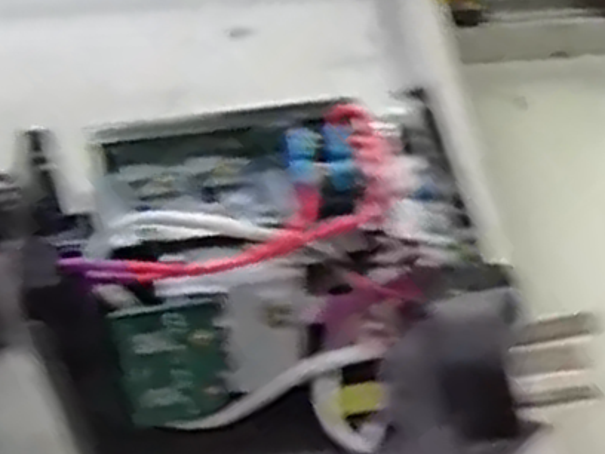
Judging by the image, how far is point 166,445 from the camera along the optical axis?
558 millimetres

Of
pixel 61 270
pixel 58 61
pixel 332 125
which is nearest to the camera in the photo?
pixel 61 270

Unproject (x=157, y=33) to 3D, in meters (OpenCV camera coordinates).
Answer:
(-0.113, -0.152, 0.872)

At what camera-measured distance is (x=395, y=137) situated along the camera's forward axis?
54.9cm

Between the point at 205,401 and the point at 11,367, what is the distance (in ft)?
0.507

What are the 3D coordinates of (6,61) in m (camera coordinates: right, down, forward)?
(-0.230, -0.129, 0.867)

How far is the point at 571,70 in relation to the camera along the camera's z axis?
0.900 meters

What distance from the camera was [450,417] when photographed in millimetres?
241

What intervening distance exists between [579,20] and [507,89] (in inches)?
3.25

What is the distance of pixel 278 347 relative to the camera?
1.736ft

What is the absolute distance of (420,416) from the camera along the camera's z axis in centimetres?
24.4

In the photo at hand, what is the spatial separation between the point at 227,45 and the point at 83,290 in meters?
0.420

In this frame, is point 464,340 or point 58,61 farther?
point 58,61

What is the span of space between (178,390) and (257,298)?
0.229 feet

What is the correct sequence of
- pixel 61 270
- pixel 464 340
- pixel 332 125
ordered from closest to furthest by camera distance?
pixel 464 340 → pixel 61 270 → pixel 332 125

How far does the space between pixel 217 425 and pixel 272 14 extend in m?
0.417

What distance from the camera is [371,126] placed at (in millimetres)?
544

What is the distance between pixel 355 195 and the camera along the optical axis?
0.519 metres

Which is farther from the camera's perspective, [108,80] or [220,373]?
[108,80]

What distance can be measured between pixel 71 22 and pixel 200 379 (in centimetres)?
42.3

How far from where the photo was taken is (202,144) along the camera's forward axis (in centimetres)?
54.5

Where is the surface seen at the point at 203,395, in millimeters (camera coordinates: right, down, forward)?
(-48, 83, 545)
